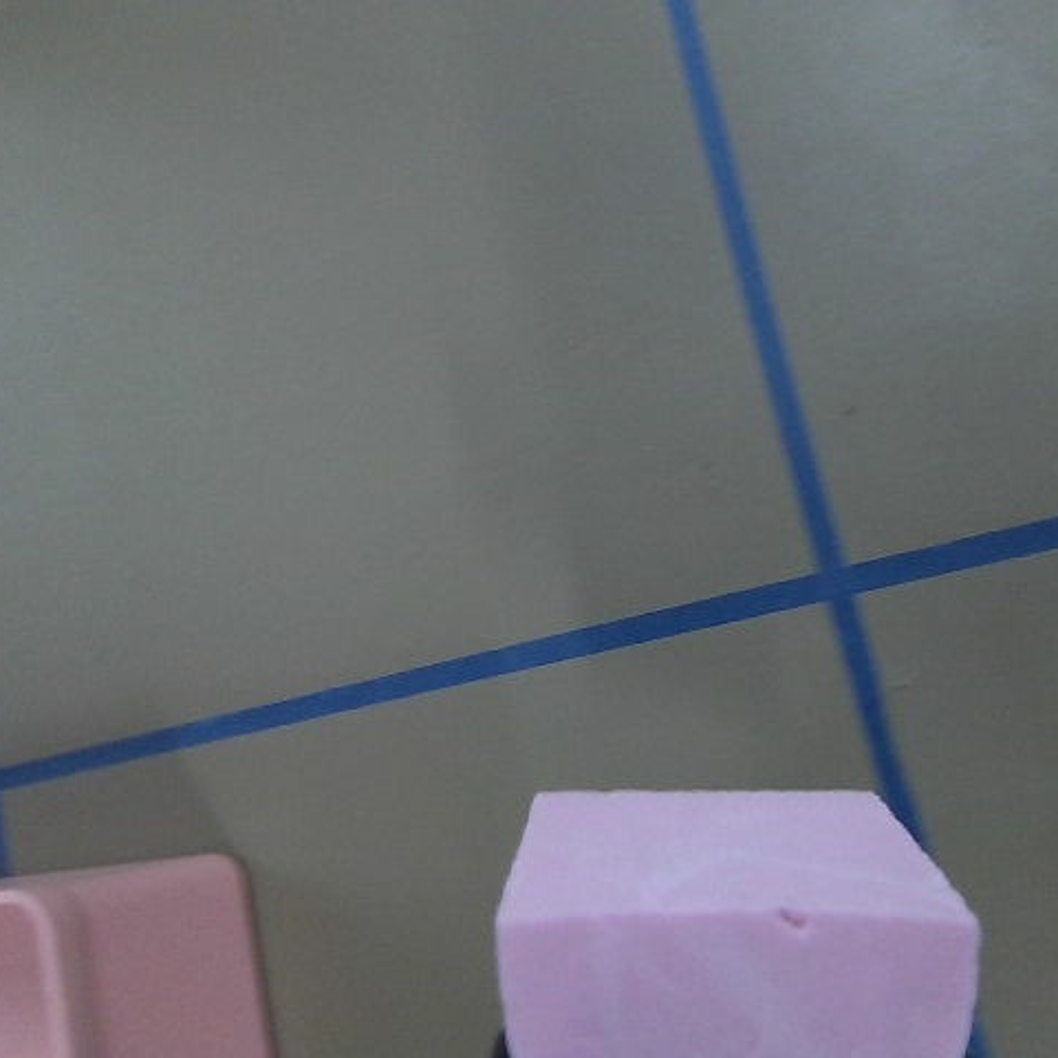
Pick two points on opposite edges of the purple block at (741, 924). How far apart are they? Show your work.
True size ~ 5.6 cm
Edges: (497, 924), (977, 924)
Size in the image = 977 - 497 = 480 px
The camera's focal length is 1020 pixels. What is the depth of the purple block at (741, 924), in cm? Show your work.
Depth = focal length * true size / size in the image = 1020 * 5.6 / 480 = 11.9 cm
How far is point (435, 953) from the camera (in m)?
0.373
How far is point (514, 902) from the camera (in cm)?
12.1
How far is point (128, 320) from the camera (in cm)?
43.9
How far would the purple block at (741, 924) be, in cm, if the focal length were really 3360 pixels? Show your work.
Depth = focal length * true size / size in the image = 3360 * 5.6 / 480 = 39.2 cm
